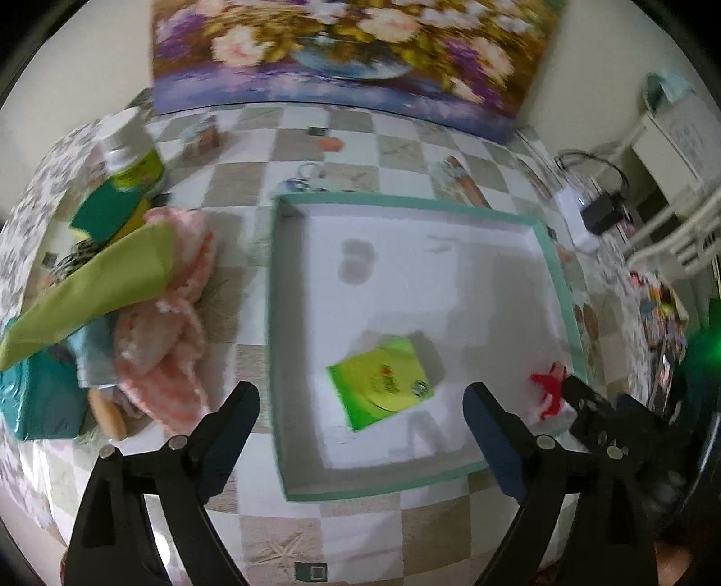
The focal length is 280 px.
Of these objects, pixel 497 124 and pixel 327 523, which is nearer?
pixel 327 523

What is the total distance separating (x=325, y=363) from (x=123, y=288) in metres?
0.153

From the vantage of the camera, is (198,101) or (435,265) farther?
(198,101)

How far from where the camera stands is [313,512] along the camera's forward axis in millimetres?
164

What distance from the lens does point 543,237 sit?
0.271m

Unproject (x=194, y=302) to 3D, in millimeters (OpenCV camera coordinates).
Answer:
(-130, -6, 191)

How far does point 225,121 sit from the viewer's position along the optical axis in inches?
11.25

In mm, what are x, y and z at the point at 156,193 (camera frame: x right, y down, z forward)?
(-227, -131, 228)

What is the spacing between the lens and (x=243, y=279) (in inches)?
8.62

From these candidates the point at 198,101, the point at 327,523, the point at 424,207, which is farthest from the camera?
the point at 198,101

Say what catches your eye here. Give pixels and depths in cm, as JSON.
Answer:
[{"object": "tray", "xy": [555, 270], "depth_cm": 25.9}, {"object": "desk", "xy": [360, 526], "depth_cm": 16.4}, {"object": "toy", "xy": [546, 389], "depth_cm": 22.3}]

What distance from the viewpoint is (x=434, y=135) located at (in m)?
0.339

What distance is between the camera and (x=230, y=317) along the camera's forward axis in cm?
20.6

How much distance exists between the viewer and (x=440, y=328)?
231 millimetres

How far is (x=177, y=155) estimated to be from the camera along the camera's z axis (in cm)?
25.4

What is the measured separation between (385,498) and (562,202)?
0.504 m

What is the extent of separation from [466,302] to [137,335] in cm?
26.5

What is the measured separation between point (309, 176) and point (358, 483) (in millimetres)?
291
